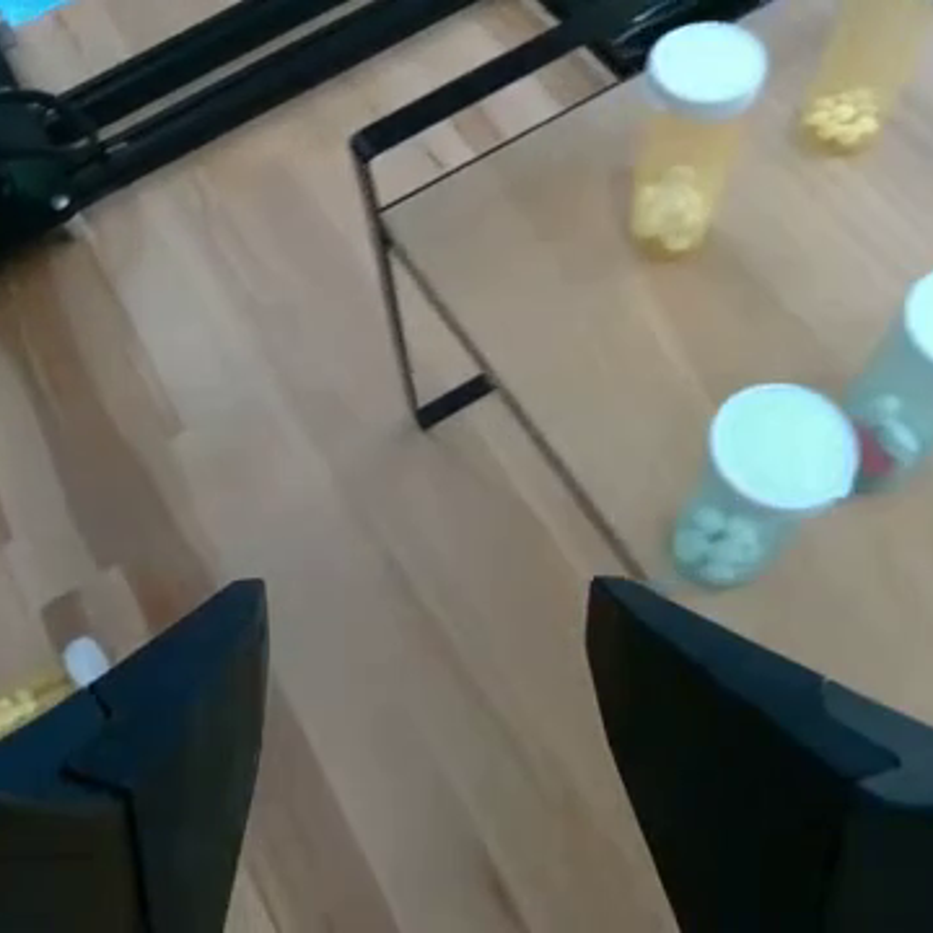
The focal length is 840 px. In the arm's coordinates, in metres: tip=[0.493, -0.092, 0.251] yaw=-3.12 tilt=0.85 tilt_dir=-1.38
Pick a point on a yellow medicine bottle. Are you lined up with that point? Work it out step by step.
Yellow medicine bottle: at (703, 73)
Going straight down, the gripper lands at: (507, 801)
Error right in the image ≈ 0.063 m
Error up in the image ≈ 0.140 m
Image right, in the arm's axes = (cos(yaw), sin(yaw)) = (cos(-3.12), sin(-3.12)) = (-1.000, -0.022)
Image up, in the arm's axes = (-sin(yaw), cos(yaw)) = (0.022, -1.000)
Move = error right × image right + error up × image up = 0.063 × (-1.000, -0.022) + 0.140 × (0.022, -1.000) = (-0.060, -0.141) m
Goal = tip + move = (0.493, -0.092) + (-0.060, -0.141) = (0.433, -0.233) m
Length of the move = √((-0.060)² + (-0.141)²) = 0.153 m
Lined up (within 0.02 m)? 0.153 ≥ 0.02, so no
